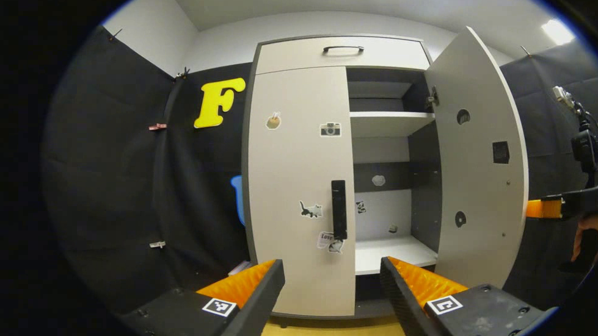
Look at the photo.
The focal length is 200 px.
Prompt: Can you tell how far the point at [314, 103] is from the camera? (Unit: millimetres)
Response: 461 mm

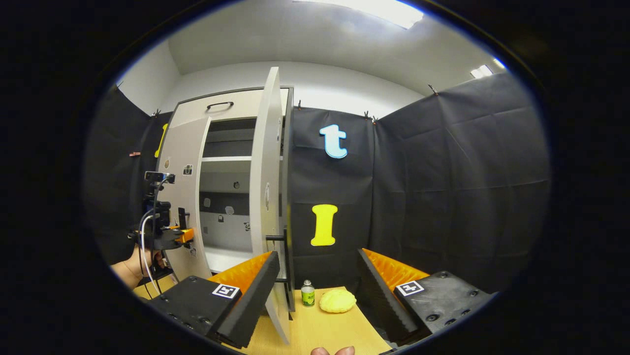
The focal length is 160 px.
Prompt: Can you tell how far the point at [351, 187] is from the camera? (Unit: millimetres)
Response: 882 mm

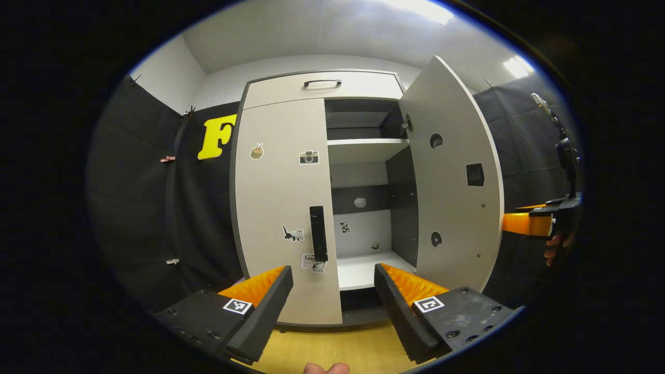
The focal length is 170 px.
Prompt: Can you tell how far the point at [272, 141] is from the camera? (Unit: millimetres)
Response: 407 mm

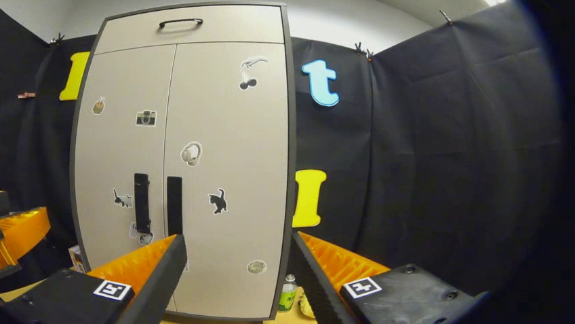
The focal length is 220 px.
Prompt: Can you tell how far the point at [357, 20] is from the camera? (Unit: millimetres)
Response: 1344 mm

